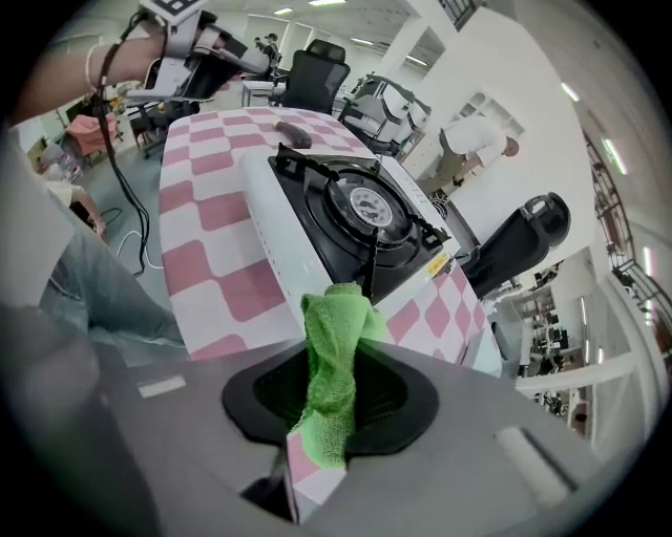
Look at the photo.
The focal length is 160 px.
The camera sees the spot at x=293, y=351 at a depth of 0.075 m.
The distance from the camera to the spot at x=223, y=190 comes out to 0.219 m.
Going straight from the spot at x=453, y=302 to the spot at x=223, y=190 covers 0.534 m.
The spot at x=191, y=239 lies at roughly 0.172 m from the camera.
